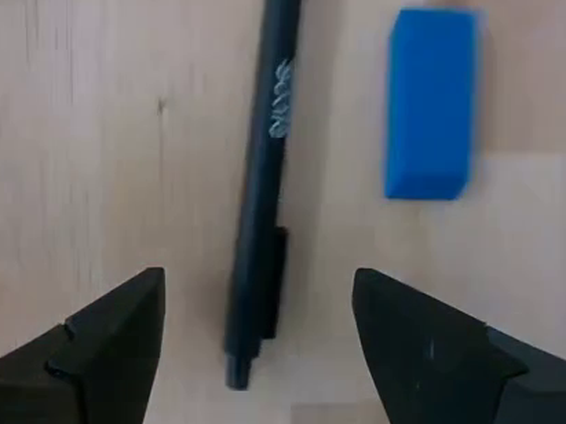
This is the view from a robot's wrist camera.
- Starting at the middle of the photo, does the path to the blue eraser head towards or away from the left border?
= away from
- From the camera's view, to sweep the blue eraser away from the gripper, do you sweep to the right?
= yes
